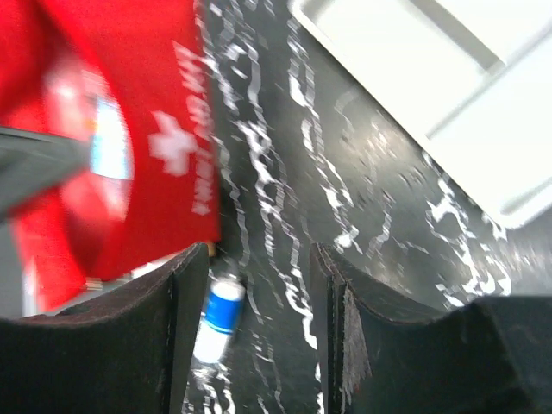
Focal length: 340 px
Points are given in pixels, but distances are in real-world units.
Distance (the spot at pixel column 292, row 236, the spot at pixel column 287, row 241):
0.3 in
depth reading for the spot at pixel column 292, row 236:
12.6 in
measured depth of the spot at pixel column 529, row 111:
9.5 in
